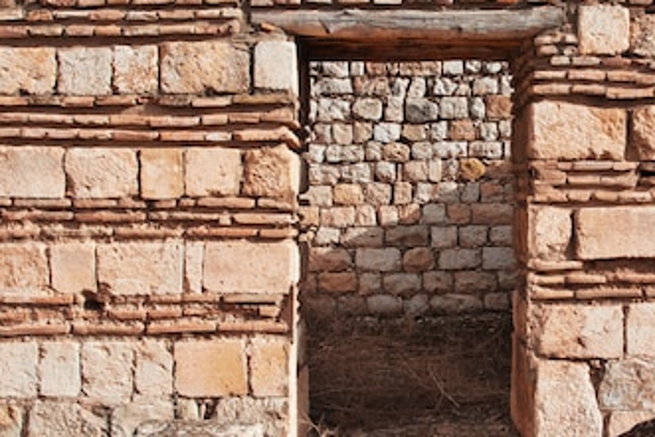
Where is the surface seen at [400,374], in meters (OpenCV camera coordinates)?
(0.63, 1.34, 7.22)

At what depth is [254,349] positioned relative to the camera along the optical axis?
15.6 feet

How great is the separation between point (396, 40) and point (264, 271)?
152 centimetres

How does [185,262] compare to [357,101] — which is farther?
[357,101]

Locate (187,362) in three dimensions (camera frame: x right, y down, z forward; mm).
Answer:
(-761, 796, 4789)

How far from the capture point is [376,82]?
9353mm

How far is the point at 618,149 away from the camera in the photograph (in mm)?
4583

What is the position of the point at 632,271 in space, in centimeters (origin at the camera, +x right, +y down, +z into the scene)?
(172, 30, 458)

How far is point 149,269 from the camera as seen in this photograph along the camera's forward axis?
480 centimetres

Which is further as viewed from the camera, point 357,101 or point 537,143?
point 357,101

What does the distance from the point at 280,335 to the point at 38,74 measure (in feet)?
6.35

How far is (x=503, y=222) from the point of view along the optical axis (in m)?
9.22

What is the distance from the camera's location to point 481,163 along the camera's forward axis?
9.28m

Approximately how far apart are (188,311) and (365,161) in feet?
16.0

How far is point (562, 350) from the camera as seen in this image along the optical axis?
4.61 m

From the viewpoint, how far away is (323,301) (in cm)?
931

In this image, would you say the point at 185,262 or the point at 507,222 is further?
the point at 507,222

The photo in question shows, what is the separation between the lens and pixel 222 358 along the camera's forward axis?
477 centimetres

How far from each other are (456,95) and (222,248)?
16.9 feet

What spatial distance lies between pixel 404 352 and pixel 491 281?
1.59m

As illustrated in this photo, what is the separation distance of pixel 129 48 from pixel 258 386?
6.52 ft
